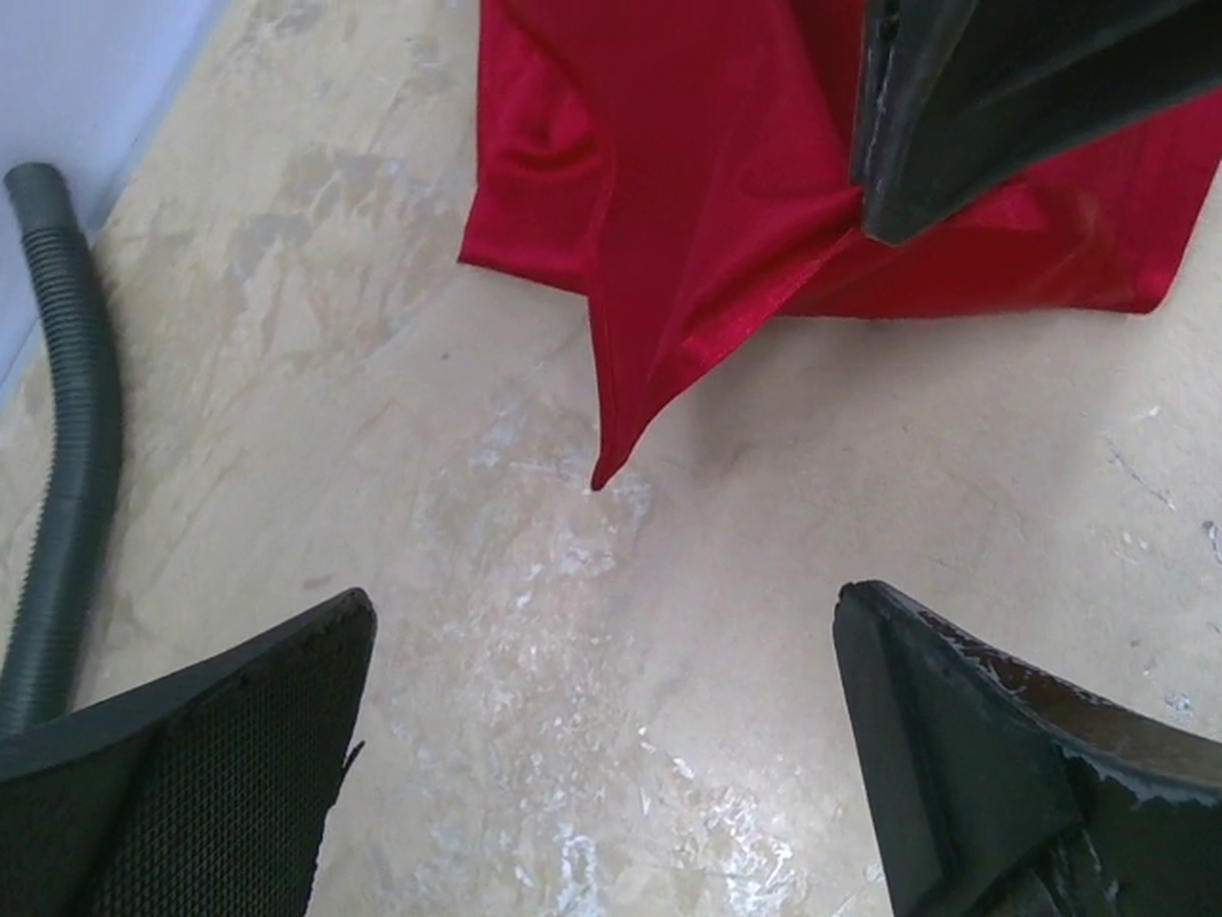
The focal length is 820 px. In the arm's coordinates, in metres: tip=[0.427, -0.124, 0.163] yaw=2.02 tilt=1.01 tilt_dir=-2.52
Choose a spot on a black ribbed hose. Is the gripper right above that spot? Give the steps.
Black ribbed hose: at (88, 440)
Where the gripper would land: (746, 599)
Offset right in the image ≈ -0.272 m
Offset up in the image ≈ 0.065 m
Image right, in the arm's axes = (cos(yaw), sin(yaw)) = (cos(2.02), sin(2.02)) = (-0.434, 0.901)
Image up, in the arm's axes = (-sin(yaw), cos(yaw)) = (-0.901, -0.434)
Move = offset right · image right + offset up · image up = -0.272 · (-0.434, 0.901) + 0.065 · (-0.901, -0.434) = (0.059, -0.273) m
Target = tip + move = (0.427, -0.124) + (0.059, -0.273) = (0.486, -0.397) m
Distance to move = √(0.059² + (-0.273)²) = 0.279 m
Lined up (within 0.02 m)? 0.279 ≥ 0.02, so no
